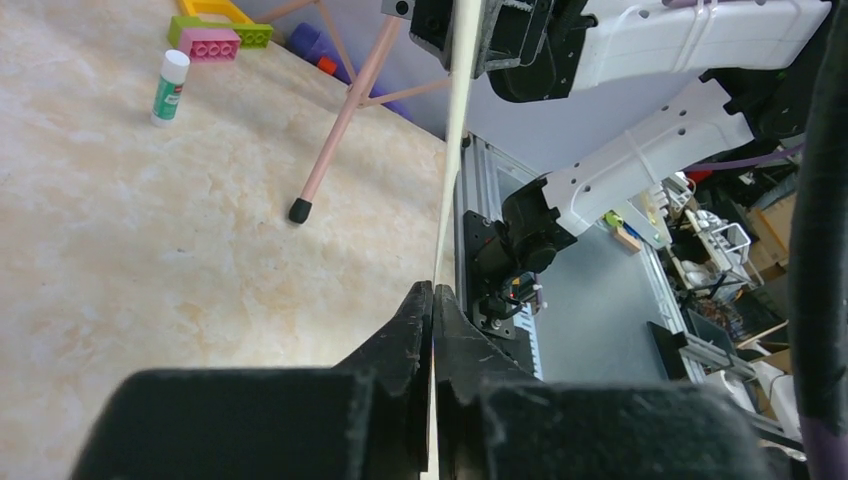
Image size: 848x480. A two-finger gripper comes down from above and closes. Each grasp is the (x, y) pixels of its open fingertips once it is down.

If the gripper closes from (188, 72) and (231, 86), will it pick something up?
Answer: No

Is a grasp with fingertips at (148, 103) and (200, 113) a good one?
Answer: No

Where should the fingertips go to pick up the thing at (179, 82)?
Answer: [[146, 75], [194, 91]]

